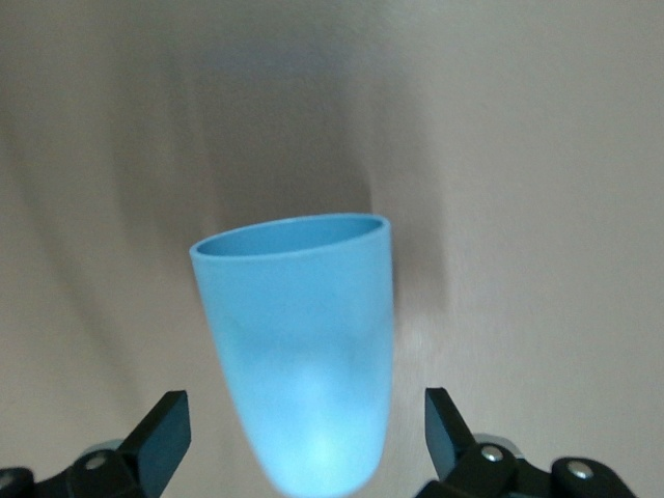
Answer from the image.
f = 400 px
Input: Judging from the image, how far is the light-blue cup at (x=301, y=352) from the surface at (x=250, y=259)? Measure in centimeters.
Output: Estimated: 3.4 centimeters.
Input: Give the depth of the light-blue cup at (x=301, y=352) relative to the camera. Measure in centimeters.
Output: 12.8 centimeters.
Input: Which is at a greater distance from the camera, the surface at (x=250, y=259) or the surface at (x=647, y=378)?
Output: The surface at (x=647, y=378).
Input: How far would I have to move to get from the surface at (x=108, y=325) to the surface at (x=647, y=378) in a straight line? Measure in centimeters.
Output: Around 27.1 centimeters.
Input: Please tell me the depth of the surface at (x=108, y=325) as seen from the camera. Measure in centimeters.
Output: Looks like 20.5 centimeters.
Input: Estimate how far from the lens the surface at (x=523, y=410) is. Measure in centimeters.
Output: 20.1 centimeters.
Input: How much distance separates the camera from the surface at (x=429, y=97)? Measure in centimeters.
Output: The camera is 17.7 centimeters from the surface at (x=429, y=97).
